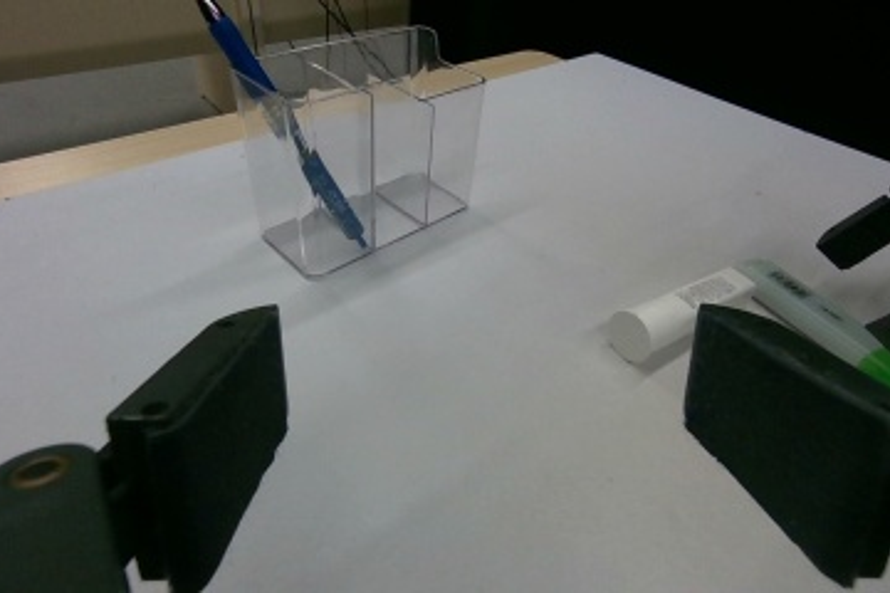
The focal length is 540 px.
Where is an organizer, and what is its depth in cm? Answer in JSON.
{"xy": [374, 105], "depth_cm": 25.7}
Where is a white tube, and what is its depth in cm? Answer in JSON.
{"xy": [653, 324], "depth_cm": 25.5}
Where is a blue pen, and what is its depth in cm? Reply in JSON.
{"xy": [223, 30], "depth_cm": 24.5}
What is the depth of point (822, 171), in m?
0.446
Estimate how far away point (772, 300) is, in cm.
29.6
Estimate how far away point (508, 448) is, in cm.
22.5
